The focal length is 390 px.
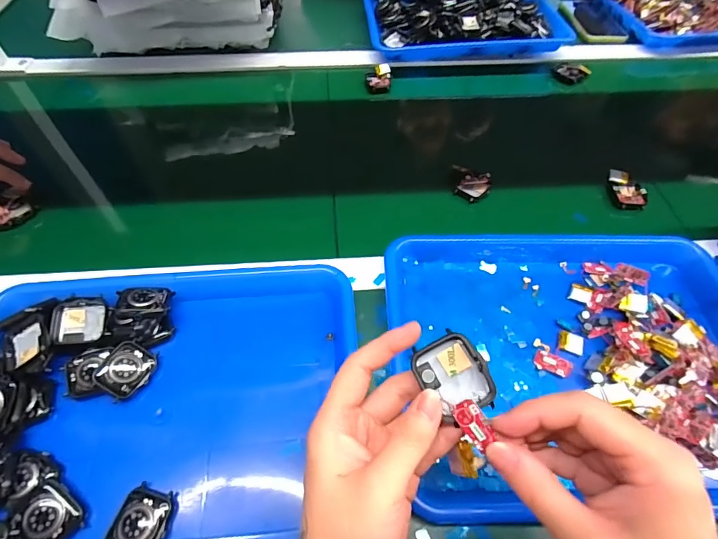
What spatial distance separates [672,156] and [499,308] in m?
1.187

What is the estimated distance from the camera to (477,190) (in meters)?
0.490

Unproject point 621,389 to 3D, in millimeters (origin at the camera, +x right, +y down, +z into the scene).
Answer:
(220, 100, 330)

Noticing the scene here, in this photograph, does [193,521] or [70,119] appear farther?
[70,119]

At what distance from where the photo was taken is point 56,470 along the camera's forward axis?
0.299m

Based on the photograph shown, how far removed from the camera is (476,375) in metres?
0.231

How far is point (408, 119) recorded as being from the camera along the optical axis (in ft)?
3.809

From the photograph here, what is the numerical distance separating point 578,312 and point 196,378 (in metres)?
0.365

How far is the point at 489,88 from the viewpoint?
26.13 inches

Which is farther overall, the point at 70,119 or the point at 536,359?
the point at 70,119

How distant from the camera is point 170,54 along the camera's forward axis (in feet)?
2.178

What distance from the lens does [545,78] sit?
2.119 feet

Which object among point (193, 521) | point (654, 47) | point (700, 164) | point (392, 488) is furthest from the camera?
point (700, 164)

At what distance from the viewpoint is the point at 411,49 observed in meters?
0.621

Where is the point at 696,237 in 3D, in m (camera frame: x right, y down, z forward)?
(0.399, -0.038, 0.466)

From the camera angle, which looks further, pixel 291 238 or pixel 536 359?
pixel 291 238

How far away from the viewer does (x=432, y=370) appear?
230 millimetres

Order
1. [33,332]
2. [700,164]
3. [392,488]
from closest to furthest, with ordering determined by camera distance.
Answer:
[392,488], [33,332], [700,164]

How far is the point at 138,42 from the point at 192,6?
119mm

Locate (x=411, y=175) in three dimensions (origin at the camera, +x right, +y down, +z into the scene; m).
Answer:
(0.167, -0.298, 1.252)

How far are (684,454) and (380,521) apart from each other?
14.0 centimetres

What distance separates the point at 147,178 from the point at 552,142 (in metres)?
1.557

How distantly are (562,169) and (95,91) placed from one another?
4.825 ft
